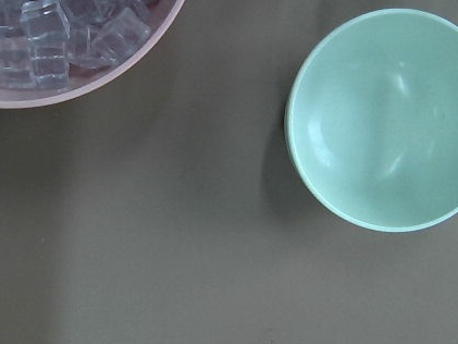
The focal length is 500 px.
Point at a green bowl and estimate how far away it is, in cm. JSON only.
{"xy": [394, 124], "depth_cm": 35.4}
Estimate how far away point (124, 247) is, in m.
0.35
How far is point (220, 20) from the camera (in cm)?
35.3
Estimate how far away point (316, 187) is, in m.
0.31
